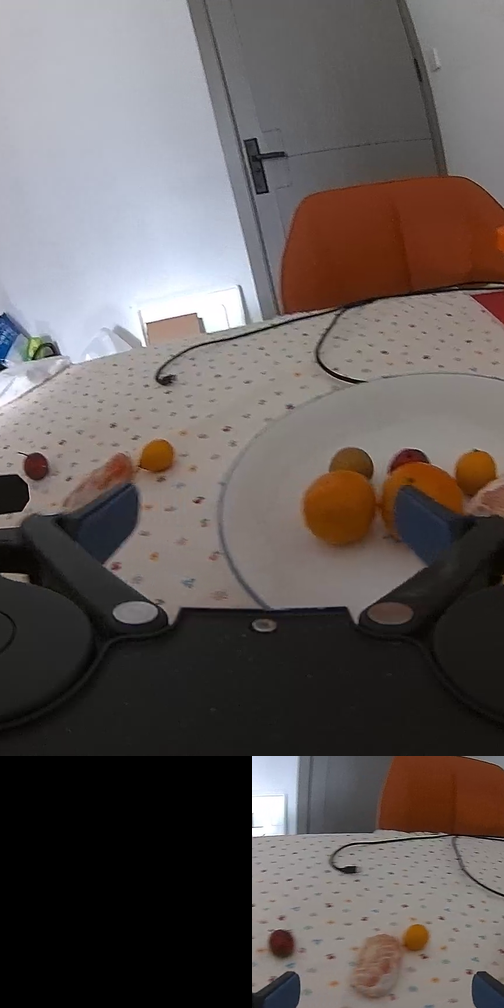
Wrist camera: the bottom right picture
the orange chair at <454, 795> or the red fruit at <281, 943> in front: the red fruit
the small orange fruit at <416, 936> grasp width: 2.6 cm
the small orange fruit at <416, 936> z distance from camera: 29.2 cm
